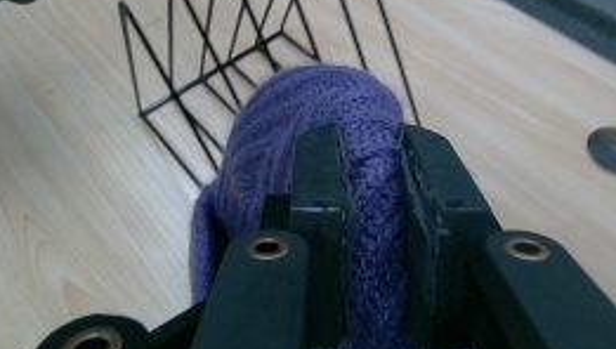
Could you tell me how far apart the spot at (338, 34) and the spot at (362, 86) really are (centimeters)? 37.2 centimeters
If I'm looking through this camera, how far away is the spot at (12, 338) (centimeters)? 35.3 centimeters
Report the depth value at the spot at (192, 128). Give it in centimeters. 43.9 centimeters
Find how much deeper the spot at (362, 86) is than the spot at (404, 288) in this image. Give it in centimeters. 4.4 centimeters
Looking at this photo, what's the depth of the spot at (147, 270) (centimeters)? 37.3 centimeters
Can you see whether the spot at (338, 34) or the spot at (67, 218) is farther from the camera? the spot at (338, 34)
